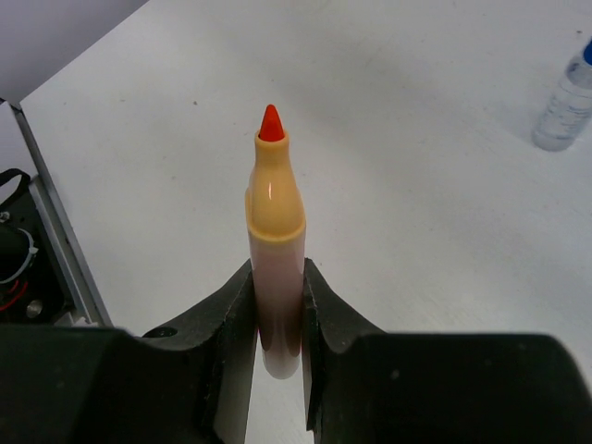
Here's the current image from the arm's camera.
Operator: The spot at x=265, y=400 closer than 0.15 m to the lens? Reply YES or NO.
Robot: NO
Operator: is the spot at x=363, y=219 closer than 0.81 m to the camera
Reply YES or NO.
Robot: YES
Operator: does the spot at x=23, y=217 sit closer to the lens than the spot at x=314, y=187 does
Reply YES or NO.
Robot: NO
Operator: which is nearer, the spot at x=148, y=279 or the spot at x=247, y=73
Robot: the spot at x=148, y=279
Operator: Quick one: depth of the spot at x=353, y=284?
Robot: 0.312 m
